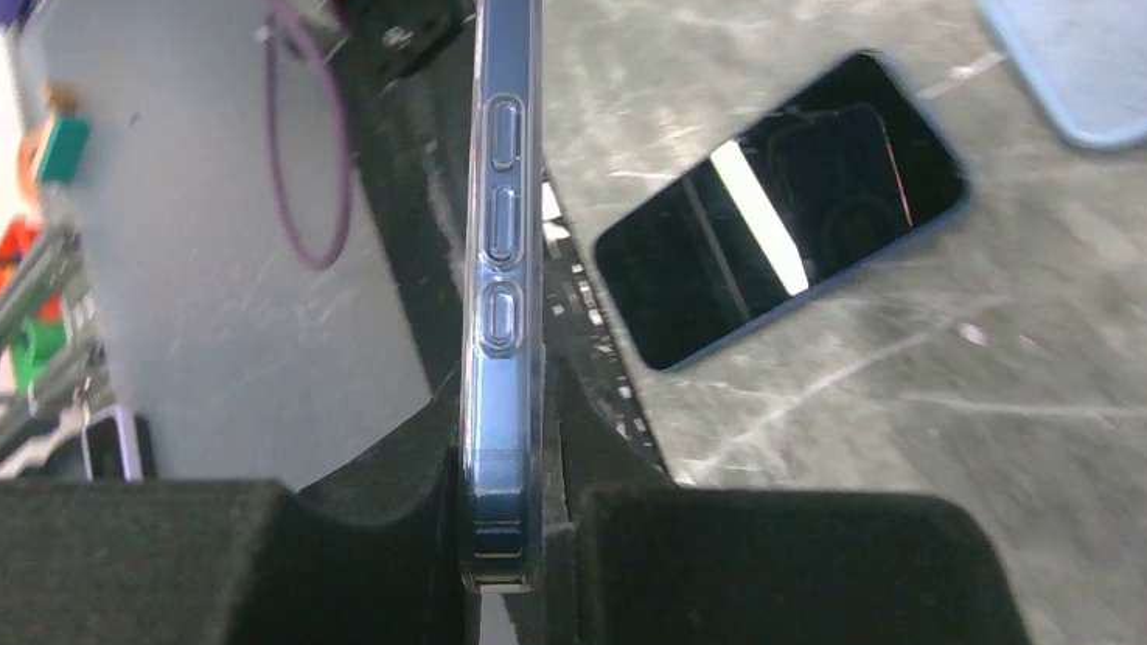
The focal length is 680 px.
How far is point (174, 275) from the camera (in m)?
0.55
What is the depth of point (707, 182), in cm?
28.6
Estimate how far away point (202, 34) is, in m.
0.51
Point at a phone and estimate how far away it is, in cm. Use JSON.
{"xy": [838, 177], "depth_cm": 25.4}
